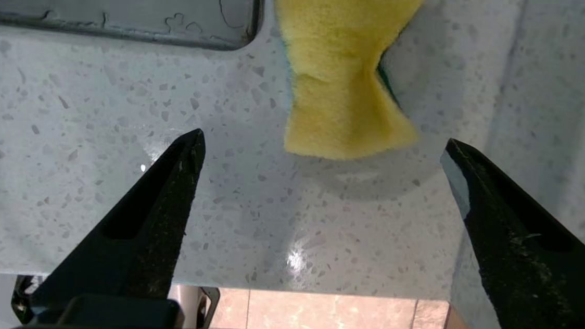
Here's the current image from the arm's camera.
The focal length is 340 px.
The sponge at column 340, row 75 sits 118mm from the camera.
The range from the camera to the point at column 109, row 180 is 141mm.
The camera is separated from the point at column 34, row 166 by 137mm.
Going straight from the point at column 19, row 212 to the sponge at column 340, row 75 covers 143mm.
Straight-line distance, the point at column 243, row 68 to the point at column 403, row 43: 67mm.
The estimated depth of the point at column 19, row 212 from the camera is 141mm.
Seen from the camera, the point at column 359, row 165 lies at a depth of 148mm.
